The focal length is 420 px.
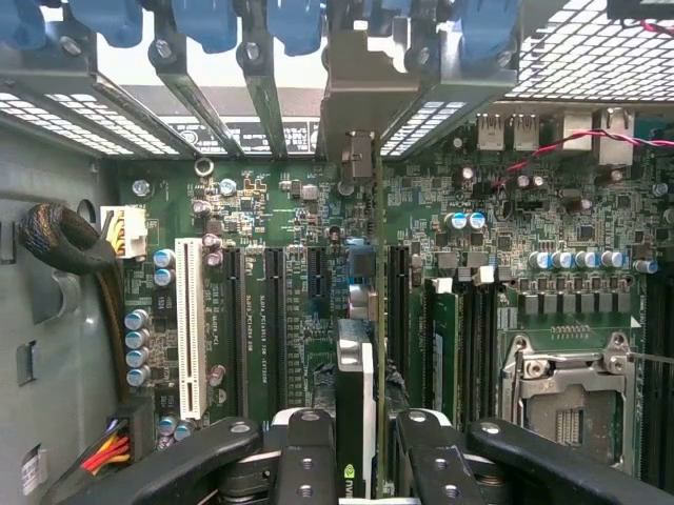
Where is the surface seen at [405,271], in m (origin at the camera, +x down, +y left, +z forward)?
(0.007, -0.035, 0.208)

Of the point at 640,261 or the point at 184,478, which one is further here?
the point at 640,261

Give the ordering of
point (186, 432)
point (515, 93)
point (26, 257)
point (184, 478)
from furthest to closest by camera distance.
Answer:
1. point (186, 432)
2. point (515, 93)
3. point (26, 257)
4. point (184, 478)

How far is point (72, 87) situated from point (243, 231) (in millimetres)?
110

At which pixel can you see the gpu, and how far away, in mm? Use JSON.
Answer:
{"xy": [355, 384], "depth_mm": 130}

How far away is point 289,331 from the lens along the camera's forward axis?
21.1cm

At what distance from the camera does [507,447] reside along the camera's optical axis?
0.292ft

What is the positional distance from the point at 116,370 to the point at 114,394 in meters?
0.011

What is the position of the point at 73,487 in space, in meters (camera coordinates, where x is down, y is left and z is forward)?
(0.086, 0.098, 0.152)

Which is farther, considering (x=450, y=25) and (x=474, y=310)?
(x=474, y=310)

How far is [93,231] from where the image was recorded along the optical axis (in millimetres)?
172

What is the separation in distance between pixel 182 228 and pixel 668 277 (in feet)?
0.840

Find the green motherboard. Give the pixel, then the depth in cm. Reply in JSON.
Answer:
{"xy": [285, 221], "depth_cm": 20.8}

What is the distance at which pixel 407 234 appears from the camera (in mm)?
213

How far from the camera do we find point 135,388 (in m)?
0.201

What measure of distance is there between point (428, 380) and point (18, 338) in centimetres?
17.6

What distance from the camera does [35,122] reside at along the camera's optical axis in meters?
0.133

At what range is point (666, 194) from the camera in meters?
0.223

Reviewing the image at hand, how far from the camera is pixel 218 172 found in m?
0.204
